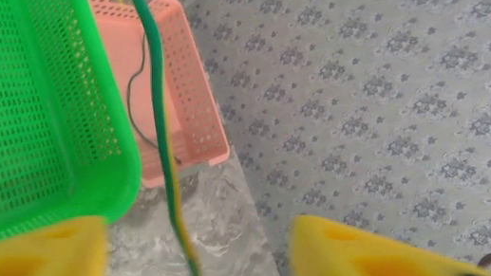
### How far forward until the jaws are level with the green basket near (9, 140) in centimeters? Digits only.
30.1

### how much to nudge the hand left or right for the green basket
Use centimeters. Digits only. Count left as positive.
22.1

